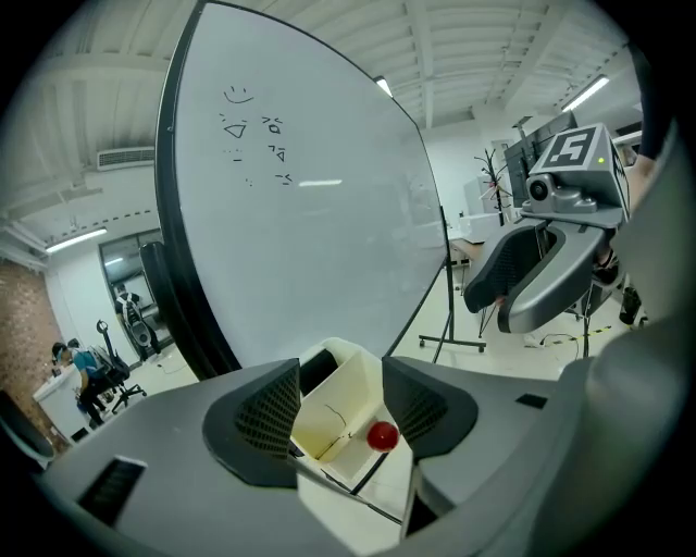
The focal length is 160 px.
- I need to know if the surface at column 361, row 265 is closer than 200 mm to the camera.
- No.
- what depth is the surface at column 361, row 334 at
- 27.6 cm.
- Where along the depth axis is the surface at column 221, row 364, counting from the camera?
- 12.0 cm.
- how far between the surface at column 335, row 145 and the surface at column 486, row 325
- 188.3 cm.
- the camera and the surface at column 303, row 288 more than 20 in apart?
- No.
